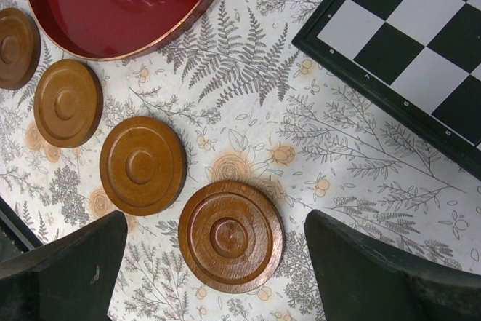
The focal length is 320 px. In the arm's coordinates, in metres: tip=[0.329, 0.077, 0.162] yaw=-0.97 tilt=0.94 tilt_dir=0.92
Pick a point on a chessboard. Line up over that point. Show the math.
Chessboard: pixel (426, 54)
Where the gripper would land: (285, 197)
Gap right in the picture ≈ 0.111 m
Gap up in the picture ≈ 0.108 m
Picture right, in the arm's axes = (cos(yaw), sin(yaw)) = (cos(-0.97), sin(-0.97)) = (0.565, -0.825)
Picture up, in the arm's axes = (-sin(yaw), cos(yaw)) = (0.825, 0.565)
Move = gap right × picture right + gap up × picture up = 0.111 × (0.565, -0.825) + 0.108 × (0.825, 0.565) = (0.152, -0.031) m
New position = tip + move = (0.329, 0.077) + (0.152, -0.031) = (0.481, 0.046) m
Length of the move = √(0.152² + (-0.031)²) = 0.155 m
Already lined up (within 0.02 m)? 0.155 ≥ 0.02, so no
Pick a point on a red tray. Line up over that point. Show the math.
Red tray: pixel (102, 29)
Where the gripper would land: (285, 197)
Gap right in the picture ≈ -0.211 m
Gap up in the picture ≈ 0.197 m
Picture right, in the arm's axes = (cos(yaw), sin(yaw)) = (cos(-0.97), sin(-0.97)) = (0.565, -0.825)
Picture up, in the arm's axes = (-sin(yaw), cos(yaw)) = (0.825, 0.565)
Move = gap right × picture right + gap up × picture up = -0.211 × (0.565, -0.825) + 0.197 × (0.825, 0.565) = (0.043, 0.285) m
New position = tip + move = (0.329, 0.077) + (0.043, 0.285) = (0.372, 0.362) m
Length of the move = √(0.043² + 0.285²) = 0.288 m
Already lined up (within 0.02 m)? 0.288 ≥ 0.02, so no
